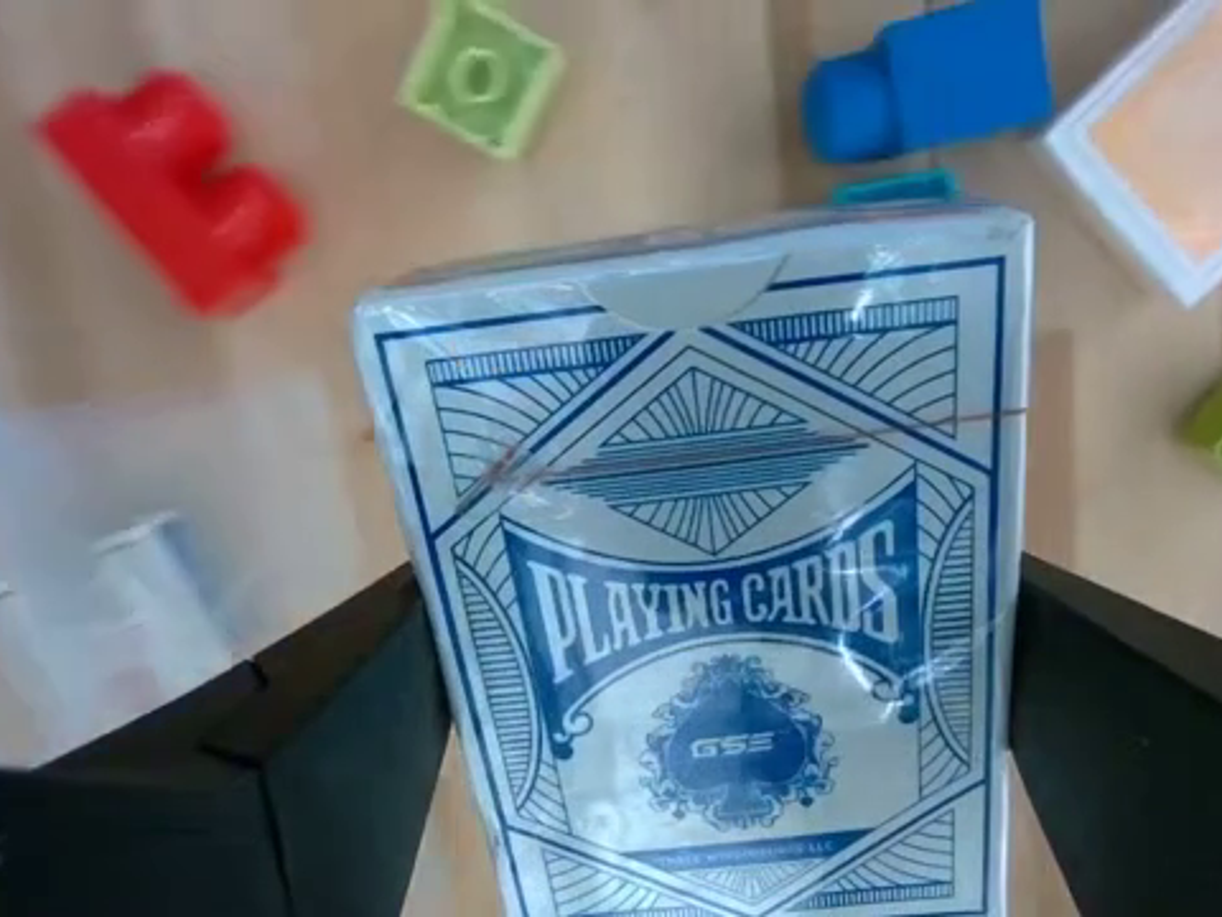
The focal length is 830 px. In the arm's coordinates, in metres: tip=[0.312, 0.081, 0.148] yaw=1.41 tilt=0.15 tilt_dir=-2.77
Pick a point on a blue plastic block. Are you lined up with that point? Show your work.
Blue plastic block: at (945, 85)
Where the gripper would land: (734, 593)
Offset right in the image: about 0.053 m
Offset up in the image: about 0.087 m
Image right, in the arm's axes = (cos(yaw), sin(yaw)) = (cos(1.41), sin(1.41)) = (0.160, 0.987)
Image up, in the arm's axes = (-sin(yaw), cos(yaw)) = (-0.987, 0.160)
Move = offset right * image right + offset up * image up = 0.053 * (0.160, 0.987) + 0.087 * (-0.987, 0.160) = (-0.077, 0.066) m
Target = tip + move = (0.312, 0.081) + (-0.077, 0.066) = (0.235, 0.147) m
Length of the move = sqrt((-0.077)^2 + 0.066^2) = 0.101 m
Lined up (within 0.02 m)? 0.101 >= 0.02, so no
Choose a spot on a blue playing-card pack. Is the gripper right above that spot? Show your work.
Blue playing-card pack: at (701, 416)
Where the gripper would land: (734, 593)
Offset right in the image: about -0.004 m
Offset up in the image: about 0.028 m
Image right, in the arm's axes = (cos(yaw), sin(yaw)) = (cos(1.41), sin(1.41)) = (0.160, 0.987)
Image up, in the arm's axes = (-sin(yaw), cos(yaw)) = (-0.987, 0.160)
Move = offset right * image right + offset up * image up = -0.004 * (0.160, 0.987) + 0.028 * (-0.987, 0.160) = (-0.028, 0.001) m
Target = tip + move = (0.312, 0.081) + (-0.028, 0.001) = (0.284, 0.082) m
Length of the move = sqrt((-0.028)^2 + 0.001^2) = 0.028 m
Lined up (within 0.02 m)? 0.028 >= 0.02, so no
